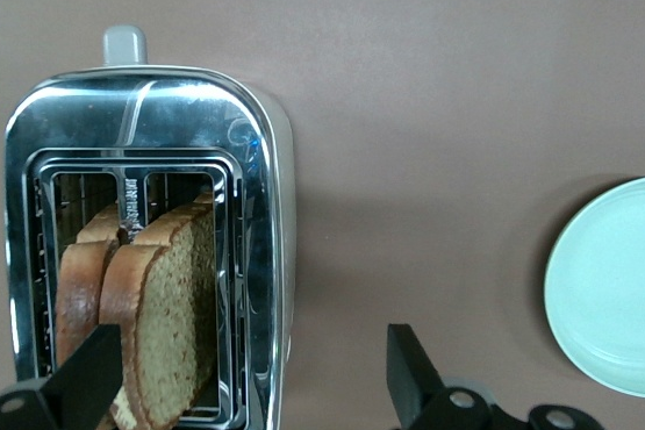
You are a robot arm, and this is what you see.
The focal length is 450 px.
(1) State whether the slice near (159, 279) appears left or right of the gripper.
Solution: Left
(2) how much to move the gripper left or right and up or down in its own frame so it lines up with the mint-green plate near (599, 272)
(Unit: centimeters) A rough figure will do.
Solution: Right: 29 centimeters and down: 6 centimeters
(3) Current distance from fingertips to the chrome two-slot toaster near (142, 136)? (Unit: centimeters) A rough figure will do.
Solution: Around 12 centimeters
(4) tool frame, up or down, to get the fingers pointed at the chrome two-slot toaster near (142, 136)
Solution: Up
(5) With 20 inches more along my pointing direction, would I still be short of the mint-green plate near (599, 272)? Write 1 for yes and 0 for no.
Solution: 0
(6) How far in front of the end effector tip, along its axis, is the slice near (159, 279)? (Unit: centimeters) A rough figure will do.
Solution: Around 5 centimeters
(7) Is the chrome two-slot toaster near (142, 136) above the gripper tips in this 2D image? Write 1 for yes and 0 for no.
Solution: 1
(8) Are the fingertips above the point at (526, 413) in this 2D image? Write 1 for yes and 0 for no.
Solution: 1
